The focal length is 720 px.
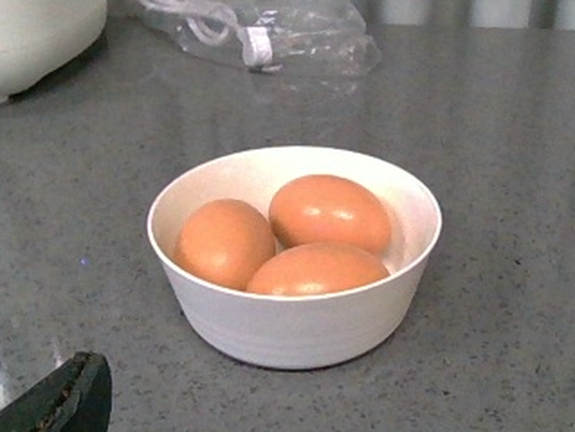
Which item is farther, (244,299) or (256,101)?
(256,101)

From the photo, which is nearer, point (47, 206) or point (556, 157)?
point (47, 206)

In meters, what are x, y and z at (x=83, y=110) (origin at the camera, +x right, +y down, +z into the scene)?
(-0.143, -0.074, 0.515)

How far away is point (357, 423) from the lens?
25.8 centimetres

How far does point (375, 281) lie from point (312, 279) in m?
0.025

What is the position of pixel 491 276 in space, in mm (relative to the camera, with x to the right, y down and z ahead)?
(96, 28, 333)

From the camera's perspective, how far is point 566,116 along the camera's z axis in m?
0.501

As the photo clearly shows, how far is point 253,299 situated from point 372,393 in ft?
0.205

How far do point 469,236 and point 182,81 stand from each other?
28.8 centimetres

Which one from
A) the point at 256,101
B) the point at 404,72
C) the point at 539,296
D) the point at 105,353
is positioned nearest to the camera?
the point at 105,353

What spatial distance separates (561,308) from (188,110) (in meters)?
0.302

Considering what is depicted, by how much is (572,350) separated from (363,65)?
35.0 cm

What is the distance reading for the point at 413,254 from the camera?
11.96 inches

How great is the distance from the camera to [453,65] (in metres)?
0.593

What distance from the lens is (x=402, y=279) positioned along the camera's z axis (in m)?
0.263

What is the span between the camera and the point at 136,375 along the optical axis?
284mm

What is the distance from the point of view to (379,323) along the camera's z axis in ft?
0.902

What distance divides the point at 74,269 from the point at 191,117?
0.611 ft

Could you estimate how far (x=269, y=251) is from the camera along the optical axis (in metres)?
0.298

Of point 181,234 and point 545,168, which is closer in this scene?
point 181,234

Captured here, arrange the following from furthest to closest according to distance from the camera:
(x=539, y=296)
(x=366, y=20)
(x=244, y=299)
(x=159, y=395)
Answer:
(x=366, y=20), (x=539, y=296), (x=159, y=395), (x=244, y=299)

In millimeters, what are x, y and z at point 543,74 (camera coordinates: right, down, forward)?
(209, -116, 574)

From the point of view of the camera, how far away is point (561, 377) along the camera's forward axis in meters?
0.276
